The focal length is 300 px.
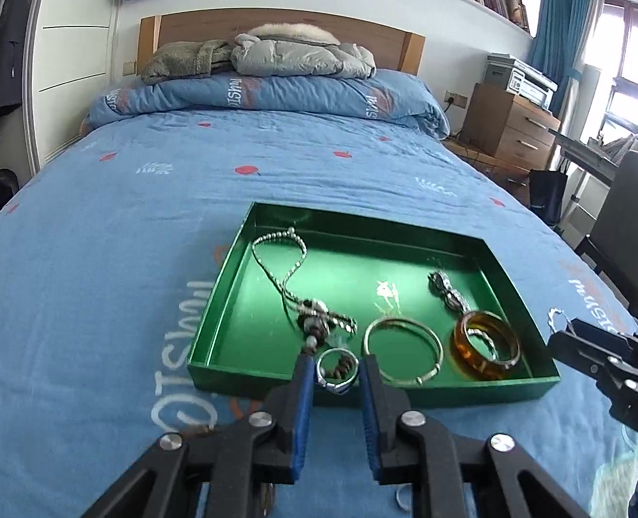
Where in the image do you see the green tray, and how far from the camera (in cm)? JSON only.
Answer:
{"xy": [226, 297], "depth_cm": 24.5}

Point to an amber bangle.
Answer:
(486,350)

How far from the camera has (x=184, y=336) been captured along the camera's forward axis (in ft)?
0.705

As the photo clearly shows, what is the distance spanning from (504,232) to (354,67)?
956 millimetres

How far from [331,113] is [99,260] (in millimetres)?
1041

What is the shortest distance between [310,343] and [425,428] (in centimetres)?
15.1

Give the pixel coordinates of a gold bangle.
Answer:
[403,351]

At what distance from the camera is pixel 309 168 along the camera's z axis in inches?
21.36

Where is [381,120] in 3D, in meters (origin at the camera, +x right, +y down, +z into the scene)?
(0.254, -0.597, 1.149)

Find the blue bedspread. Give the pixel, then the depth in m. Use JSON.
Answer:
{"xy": [100, 258], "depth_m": 0.273}

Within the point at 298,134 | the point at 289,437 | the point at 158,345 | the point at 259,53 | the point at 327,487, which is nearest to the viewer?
the point at 289,437

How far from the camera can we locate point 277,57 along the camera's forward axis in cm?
93.2

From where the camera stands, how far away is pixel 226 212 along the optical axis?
1.218 ft

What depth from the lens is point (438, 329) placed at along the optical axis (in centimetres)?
25.7

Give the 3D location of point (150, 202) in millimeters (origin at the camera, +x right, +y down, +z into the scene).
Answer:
(-246, -86, 379)

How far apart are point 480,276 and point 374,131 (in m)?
0.776

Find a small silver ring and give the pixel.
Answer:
[337, 375]

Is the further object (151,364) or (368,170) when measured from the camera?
(368,170)

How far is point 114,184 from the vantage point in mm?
422

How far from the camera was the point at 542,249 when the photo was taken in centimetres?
45.8

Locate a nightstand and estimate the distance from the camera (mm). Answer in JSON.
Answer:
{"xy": [510, 123], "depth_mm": 1309}

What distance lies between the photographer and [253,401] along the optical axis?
18.2cm

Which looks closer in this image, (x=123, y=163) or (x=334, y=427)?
(x=334, y=427)
